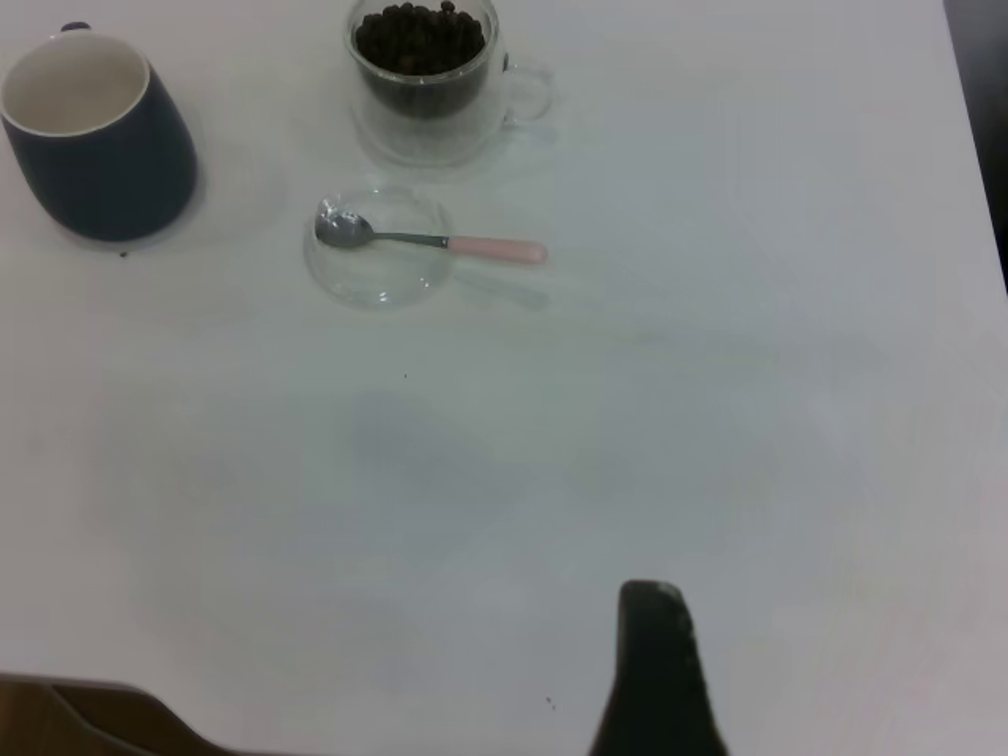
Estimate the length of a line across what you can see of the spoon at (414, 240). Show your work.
Actual span ≈ 12.5 cm
Edge pixels: (316, 221), (524, 262)
Span in the image = √((524 - 316)² + (262 - 221)²) = 212 px
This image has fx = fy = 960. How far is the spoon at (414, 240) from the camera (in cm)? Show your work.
Distance = focal length · actual span / span in the image = 960 · 12.5 / 212 = 56.6 cm
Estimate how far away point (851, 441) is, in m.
0.504
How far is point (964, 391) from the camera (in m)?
0.518
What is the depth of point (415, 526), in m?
0.480
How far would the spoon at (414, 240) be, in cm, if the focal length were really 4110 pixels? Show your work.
Distance = focal length · actual span / span in the image = 4110 · 12.5 / 212 = 242.3 cm
